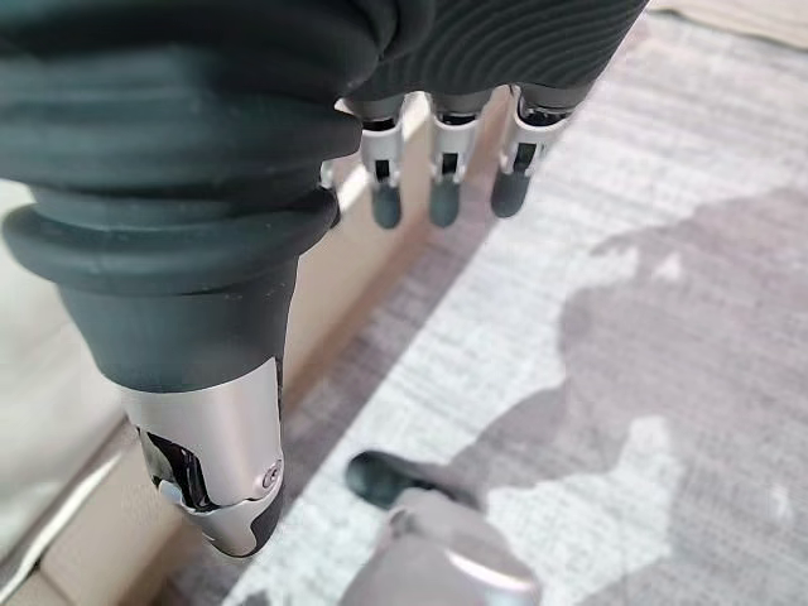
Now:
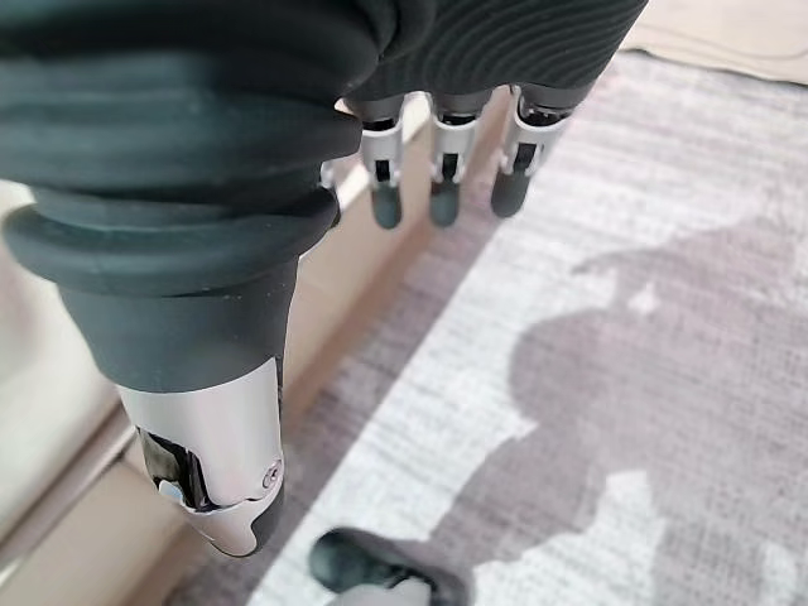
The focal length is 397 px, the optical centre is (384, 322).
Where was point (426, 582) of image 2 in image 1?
[444, 494]
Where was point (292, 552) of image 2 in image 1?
[329, 468]
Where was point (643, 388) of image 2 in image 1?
[648, 342]
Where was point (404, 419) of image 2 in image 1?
[427, 363]
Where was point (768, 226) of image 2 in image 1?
[783, 196]
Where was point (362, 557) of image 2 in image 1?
[390, 473]
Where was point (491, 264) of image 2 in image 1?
[513, 225]
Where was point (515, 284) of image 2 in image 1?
[535, 245]
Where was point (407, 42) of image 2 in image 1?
on the gripper
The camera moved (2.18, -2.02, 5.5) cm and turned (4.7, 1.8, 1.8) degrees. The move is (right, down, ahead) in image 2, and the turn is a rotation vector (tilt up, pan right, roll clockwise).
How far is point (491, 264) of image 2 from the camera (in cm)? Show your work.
Same point in image 1: (513, 225)
Lens distortion: small
Without the rotation = (513, 225) rotated by (-4.7, -1.8, -1.8) degrees = (495, 256)
Parallax in y = 256 - 264 = -8 px, too small to triangulate
Depth by eye ~ 63.0 cm
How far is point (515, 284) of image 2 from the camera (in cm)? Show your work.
Same point in image 1: (535, 245)
Lens distortion: small
Without the rotation = (535, 245) rotated by (-4.7, -1.8, -1.8) degrees = (517, 275)
Parallax in y = 275 - 284 = -9 px, too small to triangulate
Depth by eye ~ 60.9 cm
